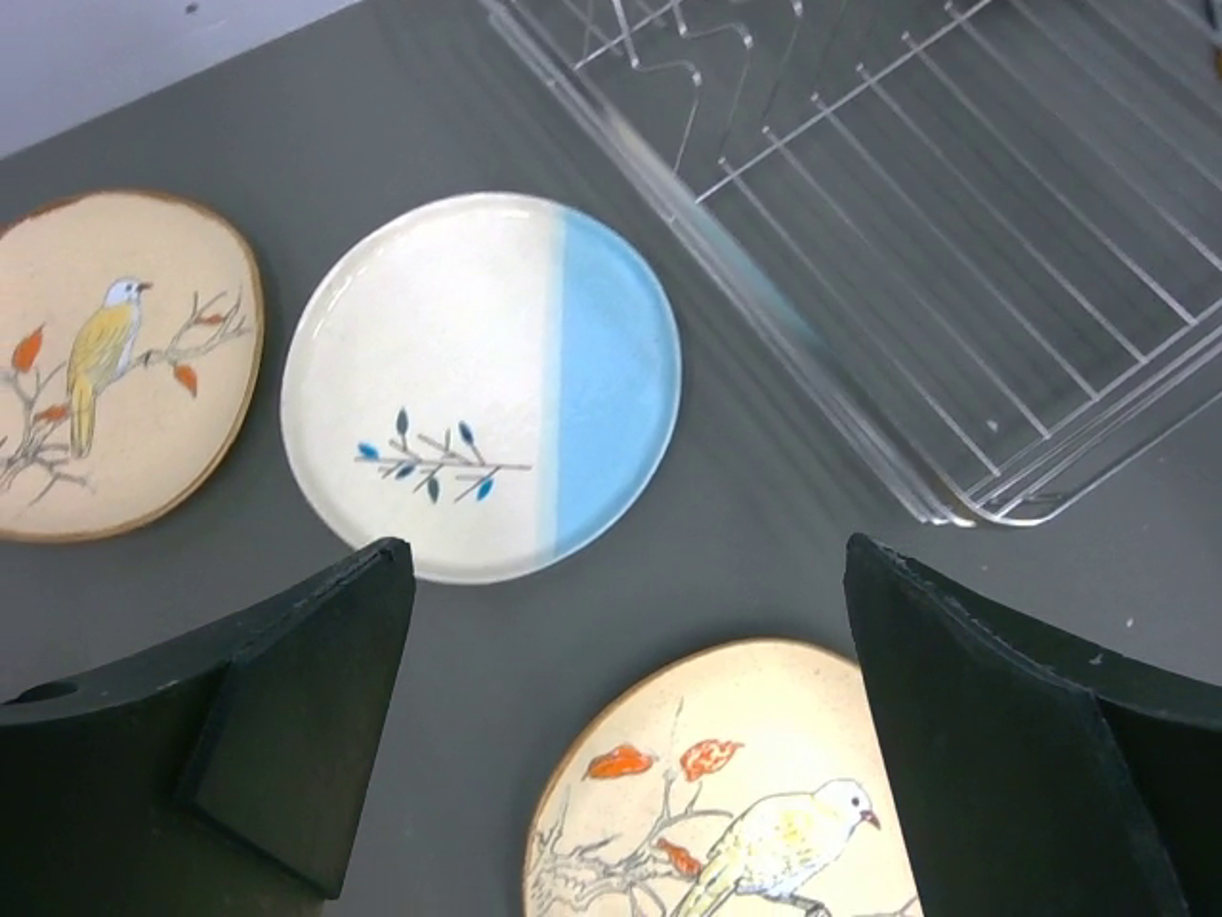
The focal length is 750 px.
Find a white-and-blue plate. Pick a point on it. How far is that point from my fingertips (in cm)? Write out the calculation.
Where the fingertips would meet: at (625, 556), depth ≈ 14.9 cm
White-and-blue plate: at (485, 367), depth ≈ 38.7 cm
Ahead = object depth - fingertip depth = 38.7 - 14.9 = 23.8 cm
Right of the fingertips ≈ -7.1 cm
Down from the fingertips ≈ -6.7 cm
Total distance = sqrt(ahead^2 + right^2 + down^2) = sqrt(23.8^2 + (-7.1)^2 + (-6.7)^2) = 25.7 cm
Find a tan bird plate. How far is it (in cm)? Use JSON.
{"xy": [128, 287], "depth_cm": 41.5}
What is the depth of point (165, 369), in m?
0.40
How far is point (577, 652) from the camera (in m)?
0.35
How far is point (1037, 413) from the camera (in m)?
0.36
